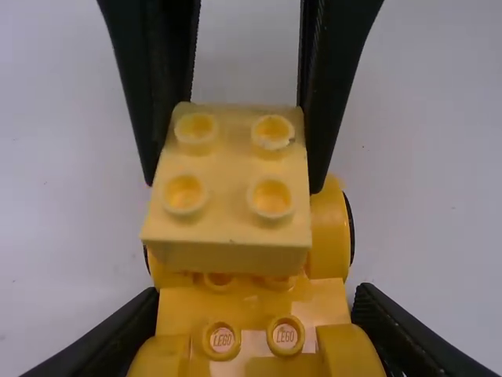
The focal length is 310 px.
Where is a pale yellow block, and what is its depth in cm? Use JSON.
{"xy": [227, 196], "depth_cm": 6.4}
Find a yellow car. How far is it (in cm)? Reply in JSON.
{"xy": [329, 235], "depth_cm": 8.3}
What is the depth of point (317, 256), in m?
0.083
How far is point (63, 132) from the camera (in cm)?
14.5
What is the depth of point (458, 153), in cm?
13.6
